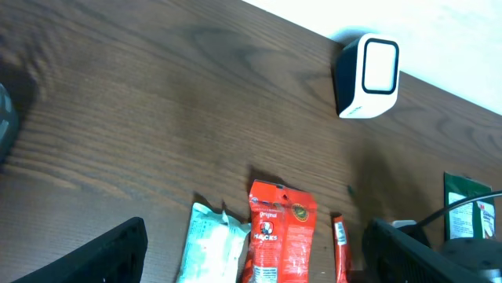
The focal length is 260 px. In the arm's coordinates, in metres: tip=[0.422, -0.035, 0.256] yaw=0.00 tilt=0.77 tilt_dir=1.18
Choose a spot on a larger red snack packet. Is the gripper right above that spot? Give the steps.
Larger red snack packet: at (283, 205)
Going straight down, the gripper lands at: (181, 212)
Gap right in the image ≈ 0.134 m
Gap up in the image ≈ 0.010 m
Image right, in the arm's axes = (cos(yaw), sin(yaw)) = (cos(0.00), sin(0.00)) = (1.000, 0.000)
Image up, in the arm's axes = (-sin(yaw), cos(yaw)) = (0.000, 1.000)
Move = gap right × image right + gap up × image up = 0.134 × (1.000, 0.000) + 0.010 × (0.000, 1.000) = (0.134, 0.010) m
Goal = tip + move = (0.422, -0.035) + (0.134, 0.010) = (0.556, -0.025) m
Distance to move = √(0.134² + 0.010²) = 0.134 m
Lined up (within 0.02 m)? 0.134 ≥ 0.02, so no
